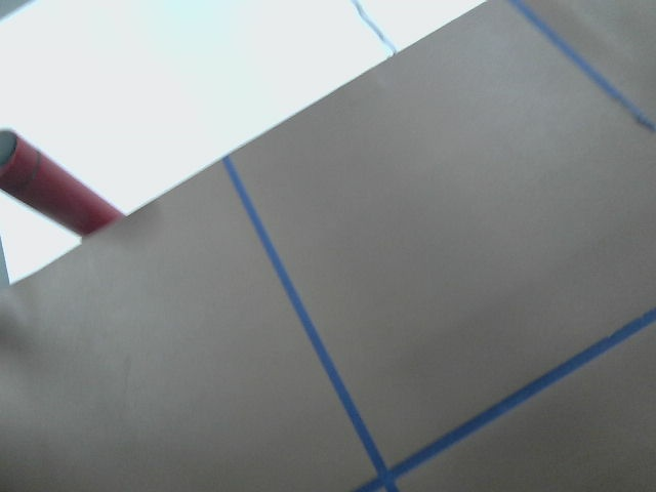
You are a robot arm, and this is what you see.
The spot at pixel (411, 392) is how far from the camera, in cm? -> 44.5 cm.
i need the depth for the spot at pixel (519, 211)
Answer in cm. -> 48.6 cm.
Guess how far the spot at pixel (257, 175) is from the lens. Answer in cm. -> 57.1 cm.
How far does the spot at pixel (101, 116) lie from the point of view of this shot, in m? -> 0.825 m.
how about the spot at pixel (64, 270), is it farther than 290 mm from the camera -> Yep.
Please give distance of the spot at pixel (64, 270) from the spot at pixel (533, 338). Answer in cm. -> 53.2 cm.
